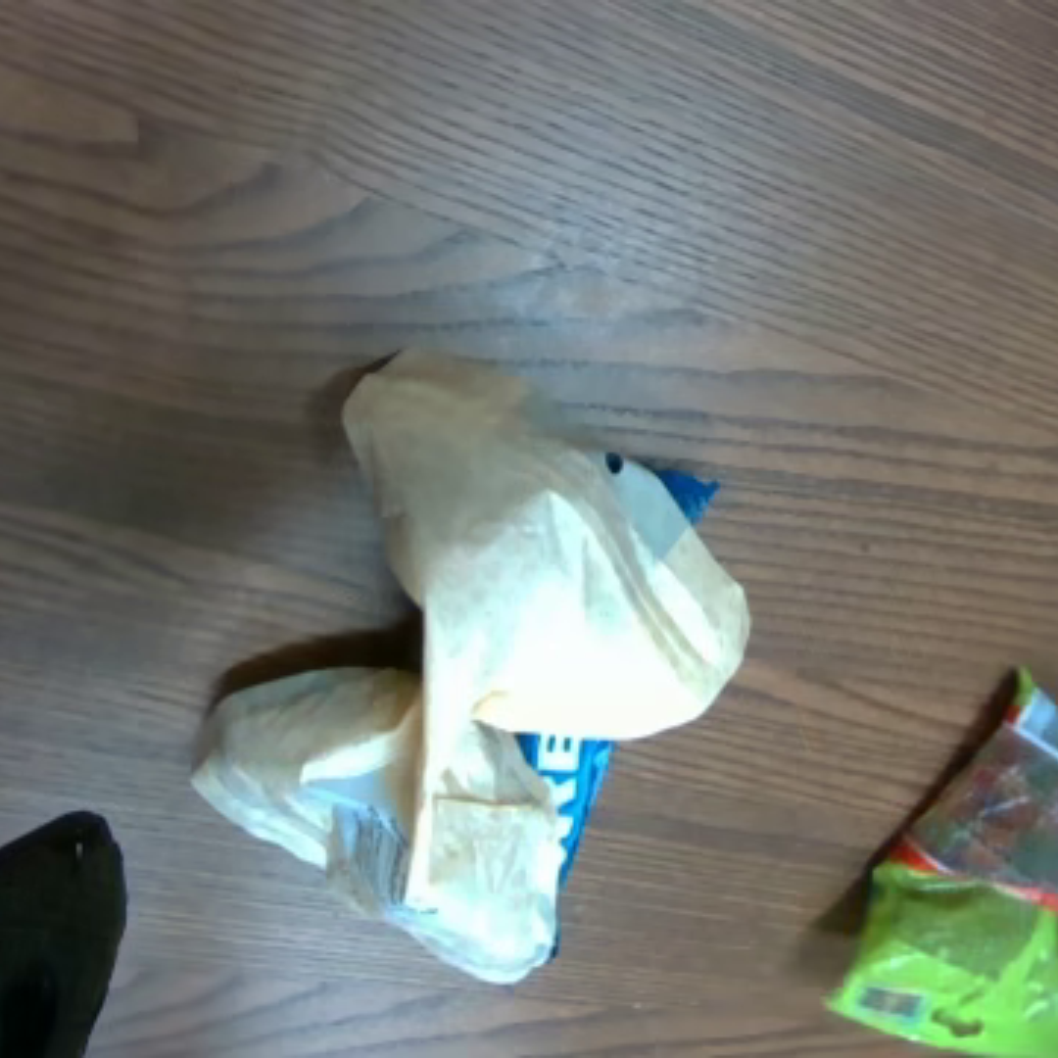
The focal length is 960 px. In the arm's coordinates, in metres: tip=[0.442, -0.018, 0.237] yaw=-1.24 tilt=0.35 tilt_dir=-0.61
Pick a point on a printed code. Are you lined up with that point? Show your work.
Printed code: pixel (897, 1003)
Spot straight below the gripper: (417, 489)
Error right in the picture ≈ 0.195 m
Error up in the picture ≈ -0.239 m
Picture right, in the arm's axes = (cos(yaw), sin(yaw)) = (cos(-1.24), sin(-1.24)) = (0.325, -0.946)
Picture up, in the arm's axes = (-sin(yaw), cos(yaw)) = (0.946, 0.325)
Move = error right × picture right + error up × picture up = 0.195 × (0.325, -0.946) + (-0.239) × (0.946, 0.325) = (-0.163, -0.262) m
Target = tip + move = (0.442, -0.018) + (-0.163, -0.262) = (0.279, -0.280) m
Length of the move = √((-0.163)² + (-0.262)²) = 0.309 m
Lined up (within 0.02 m)? 0.309 ≥ 0.02, so no
